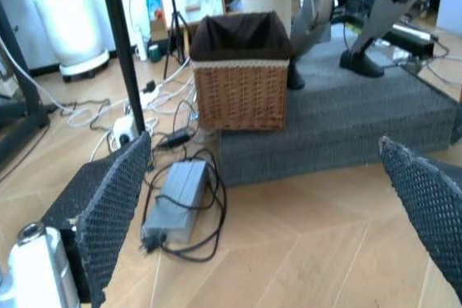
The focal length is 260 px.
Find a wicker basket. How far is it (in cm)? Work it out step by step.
Pixel: (241, 93)
Endpoints: (198, 94), (285, 94)
Apparent size = 285 - 198 = 87 px
Actual size ≈ 28.5 cm
Distance = focal length · actual size / apparent size = 260 · 28.5 / 87 = 85.2 cm
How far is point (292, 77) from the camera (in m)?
1.129
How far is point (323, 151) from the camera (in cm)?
88.0
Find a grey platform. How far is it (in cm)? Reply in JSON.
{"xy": [338, 117], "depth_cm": 90.8}
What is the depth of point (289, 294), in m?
0.619
